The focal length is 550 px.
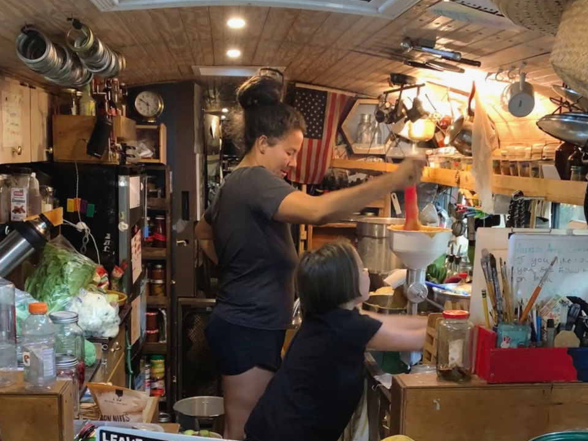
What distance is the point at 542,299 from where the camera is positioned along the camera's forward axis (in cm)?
133

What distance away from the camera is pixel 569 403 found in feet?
4.04

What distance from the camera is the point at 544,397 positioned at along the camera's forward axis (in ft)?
4.00

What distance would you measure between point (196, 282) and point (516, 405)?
11.5ft

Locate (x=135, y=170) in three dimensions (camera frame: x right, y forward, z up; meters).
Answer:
(-0.89, 3.05, 0.28)

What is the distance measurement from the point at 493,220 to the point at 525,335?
1706mm

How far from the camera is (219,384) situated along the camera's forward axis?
351 cm

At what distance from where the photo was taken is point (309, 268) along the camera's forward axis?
1737mm

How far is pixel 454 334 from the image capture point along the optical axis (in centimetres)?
129

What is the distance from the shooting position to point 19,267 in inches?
96.8

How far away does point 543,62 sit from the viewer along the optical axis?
2029 millimetres

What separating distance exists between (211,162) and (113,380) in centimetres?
272

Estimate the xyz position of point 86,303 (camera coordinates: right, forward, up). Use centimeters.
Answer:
(-89, 234, -36)

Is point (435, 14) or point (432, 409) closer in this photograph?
point (432, 409)

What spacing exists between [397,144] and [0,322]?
3.11 meters

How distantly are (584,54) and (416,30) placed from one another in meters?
1.27

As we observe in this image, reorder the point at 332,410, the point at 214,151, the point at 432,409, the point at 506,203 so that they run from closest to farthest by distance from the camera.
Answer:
the point at 432,409 → the point at 332,410 → the point at 506,203 → the point at 214,151

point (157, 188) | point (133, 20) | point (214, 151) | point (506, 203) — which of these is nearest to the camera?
point (133, 20)

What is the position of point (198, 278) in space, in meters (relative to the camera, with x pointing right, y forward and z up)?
(-0.80, 4.60, -0.49)

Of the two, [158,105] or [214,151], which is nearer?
[158,105]

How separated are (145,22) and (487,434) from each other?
1853mm

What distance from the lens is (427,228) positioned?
225 cm
